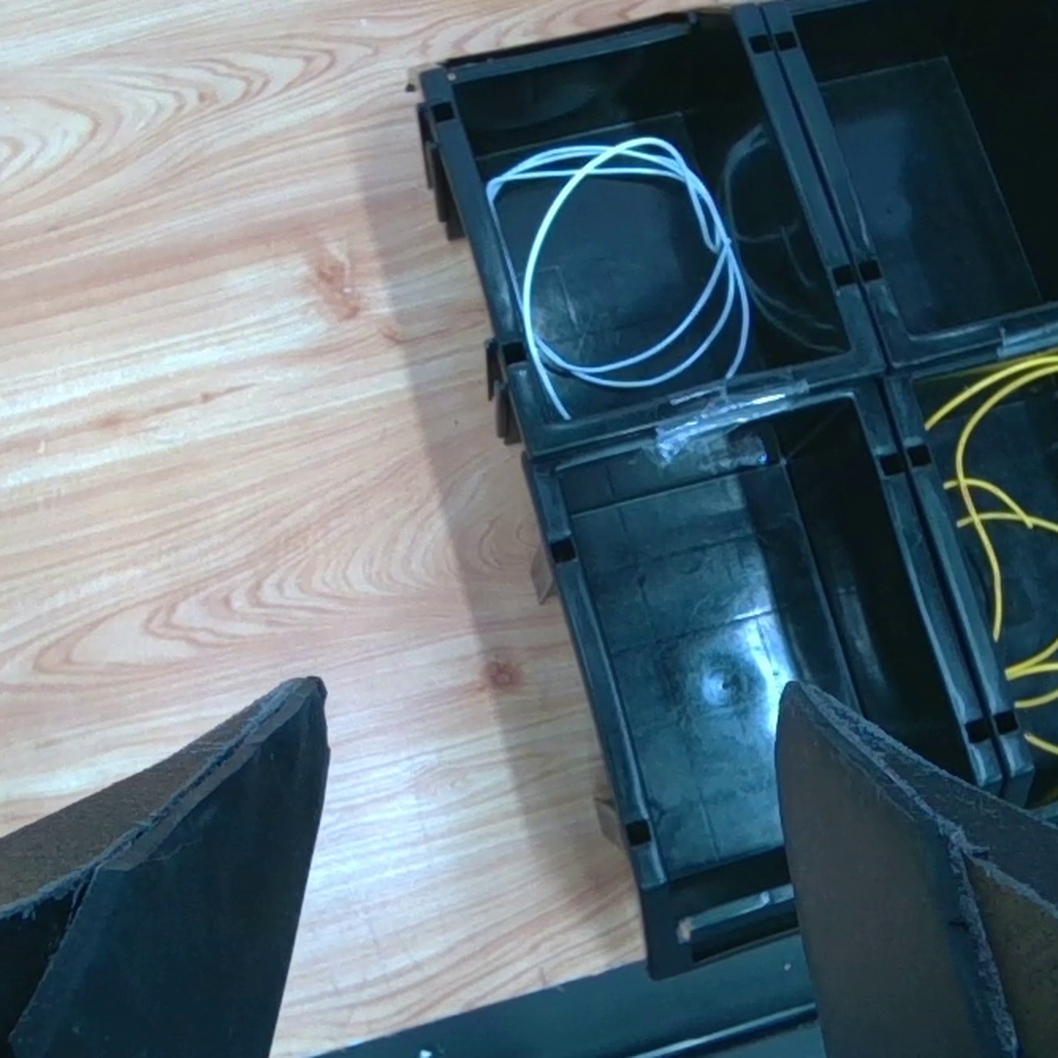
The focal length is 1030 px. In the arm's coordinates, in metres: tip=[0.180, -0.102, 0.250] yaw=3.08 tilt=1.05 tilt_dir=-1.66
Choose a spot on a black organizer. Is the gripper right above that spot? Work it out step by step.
Black organizer: at (764, 559)
Going straight down, the gripper lands at: (521, 741)
Offset right in the picture ≈ 0.094 m
Offset up in the picture ≈ 0.072 m
Picture right, in the arm's axes = (cos(yaw), sin(yaw)) = (cos(3.08), sin(3.08)) = (-0.998, 0.062)
Picture up, in the arm's axes = (-sin(yaw), cos(yaw)) = (-0.062, -0.998)
Move = offset right · picture right + offset up · picture up = 0.094 · (-0.998, 0.062) + 0.072 · (-0.062, -0.998) = (-0.098, -0.066) m
New position = tip + move = (0.180, -0.102) + (-0.098, -0.066) = (0.082, -0.168) m
Length of the move = √((-0.098)² + (-0.066)²) = 0.118 m
Lined up (within 0.02 m)? 0.118 ≥ 0.02, so no
